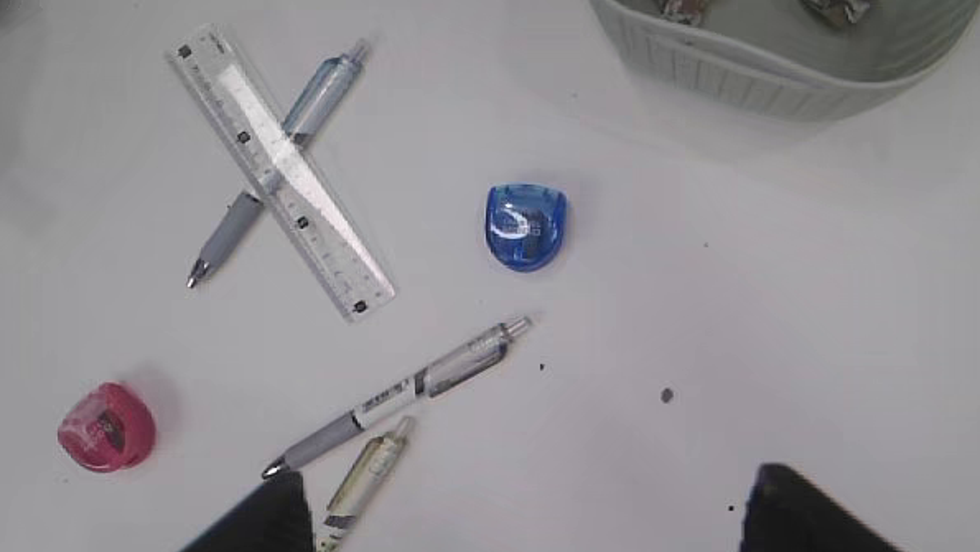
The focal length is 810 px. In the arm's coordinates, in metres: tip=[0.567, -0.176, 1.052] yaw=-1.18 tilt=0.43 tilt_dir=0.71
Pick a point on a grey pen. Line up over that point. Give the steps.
Grey pen: at (488, 348)
Spot straight below the gripper: (593, 365)
Error right in the picture ≈ -0.049 m
Error up in the picture ≈ 0.008 m
Picture right, in the arm's axes = (cos(yaw), sin(yaw)) = (cos(-1.18), sin(-1.18)) = (0.381, -0.925)
Picture up, in the arm's axes = (-sin(yaw), cos(yaw)) = (0.925, 0.381)
Move = error right × picture right + error up × picture up = -0.049 × (0.381, -0.925) + 0.008 × (0.925, 0.381) = (-0.011, 0.048) m
New position = tip + move = (0.567, -0.176) + (-0.011, 0.048) = (0.556, -0.128) m
Distance to move = √((-0.011)² + 0.048²) = 0.049 m
Already lined up (within 0.02 m)? 0.049 ≥ 0.02, so no
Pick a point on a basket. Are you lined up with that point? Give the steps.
Basket: at (763, 55)
Spot straight below the gripper: (593, 365)
Error right in the picture ≈ 0.062 m
Error up in the picture ≈ 0.115 m
Picture right, in the arm's axes = (cos(yaw), sin(yaw)) = (cos(-1.18), sin(-1.18)) = (0.381, -0.925)
Picture up, in the arm's axes = (-sin(yaw), cos(yaw)) = (0.925, 0.381)
Move = error right × picture right + error up × picture up = 0.062 × (0.381, -0.925) + 0.115 × (0.925, 0.381) = (0.130, -0.014) m
New position = tip + move = (0.567, -0.176) + (0.130, -0.014) = (0.697, -0.190) m
Distance to move = √(0.130² + (-0.014)²) = 0.131 m
Lined up (within 0.02 m)? 0.131 ≥ 0.02, so no
